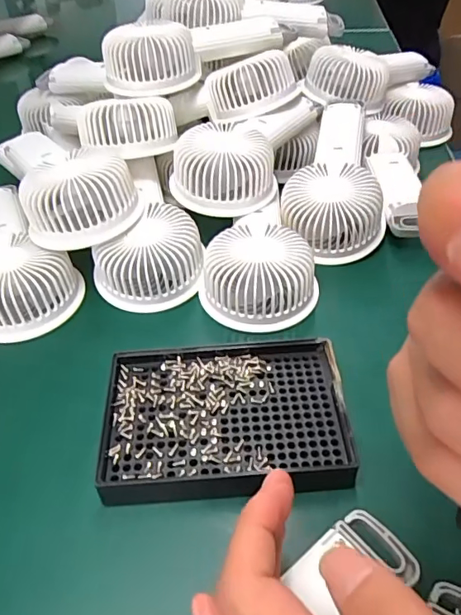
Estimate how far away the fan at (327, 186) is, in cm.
41.9
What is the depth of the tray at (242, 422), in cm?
28.5
